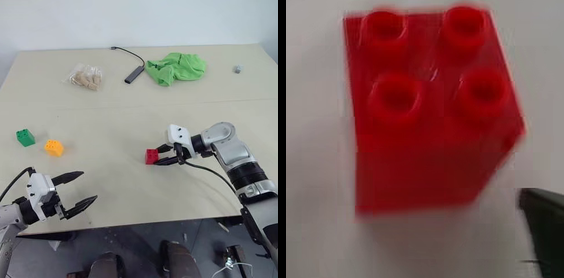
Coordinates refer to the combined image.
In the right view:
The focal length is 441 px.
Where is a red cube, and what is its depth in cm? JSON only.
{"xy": [431, 107], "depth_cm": 8.9}
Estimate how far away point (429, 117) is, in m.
0.088
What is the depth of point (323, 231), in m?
0.117
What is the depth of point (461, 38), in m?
0.094
